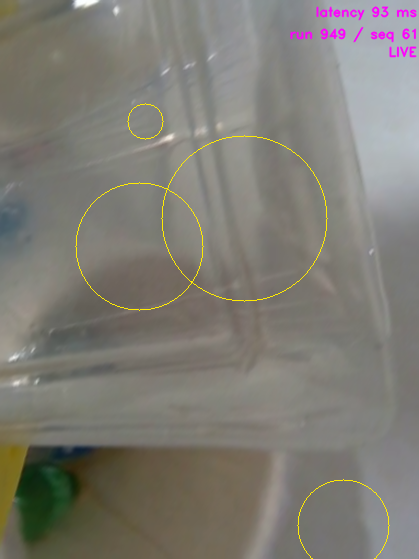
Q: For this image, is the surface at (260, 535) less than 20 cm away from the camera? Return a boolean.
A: false
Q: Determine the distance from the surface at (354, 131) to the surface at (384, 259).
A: 17.2 cm
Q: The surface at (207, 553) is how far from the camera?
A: 35.3 cm
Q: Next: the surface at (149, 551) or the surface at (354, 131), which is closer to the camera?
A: the surface at (149, 551)
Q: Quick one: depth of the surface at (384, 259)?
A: 49.2 cm
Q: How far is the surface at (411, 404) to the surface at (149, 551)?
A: 29.0 cm
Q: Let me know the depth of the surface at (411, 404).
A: 45.4 cm
